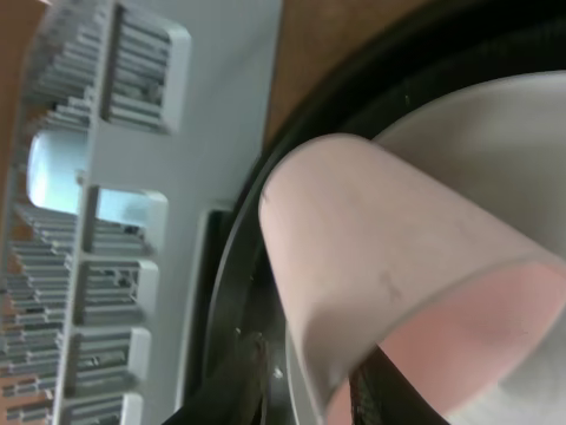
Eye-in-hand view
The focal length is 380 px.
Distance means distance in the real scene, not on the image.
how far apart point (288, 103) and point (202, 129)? around 6 centimetres
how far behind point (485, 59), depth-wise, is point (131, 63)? around 8 centimetres
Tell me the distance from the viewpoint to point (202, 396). around 6 centimetres
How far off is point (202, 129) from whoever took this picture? around 24 centimetres
